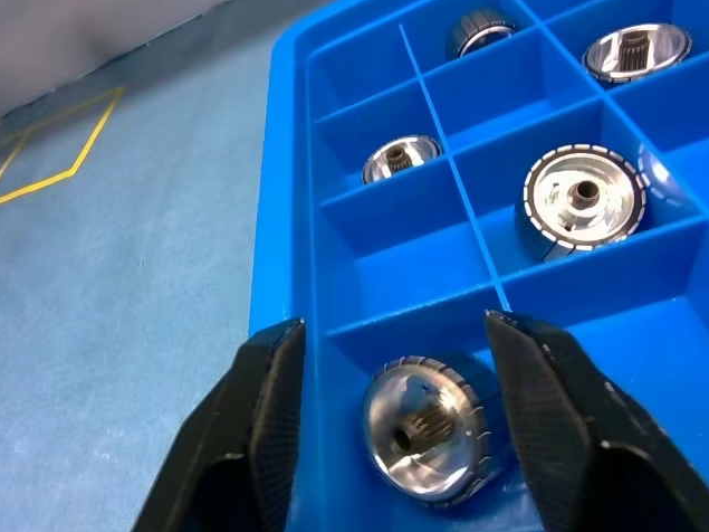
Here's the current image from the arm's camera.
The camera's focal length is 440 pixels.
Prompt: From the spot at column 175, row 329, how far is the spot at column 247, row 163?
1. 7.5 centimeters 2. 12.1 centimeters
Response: 2

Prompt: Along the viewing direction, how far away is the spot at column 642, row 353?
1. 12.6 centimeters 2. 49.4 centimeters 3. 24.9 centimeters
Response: 1

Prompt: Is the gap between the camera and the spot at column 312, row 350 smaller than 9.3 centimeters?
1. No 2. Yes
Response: 1

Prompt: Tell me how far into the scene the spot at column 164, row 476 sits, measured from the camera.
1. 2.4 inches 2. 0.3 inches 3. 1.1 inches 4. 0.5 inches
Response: 1

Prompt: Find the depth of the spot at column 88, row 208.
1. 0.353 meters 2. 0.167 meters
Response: 1

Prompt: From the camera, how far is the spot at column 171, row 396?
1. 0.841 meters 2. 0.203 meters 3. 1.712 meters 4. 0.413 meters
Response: 2

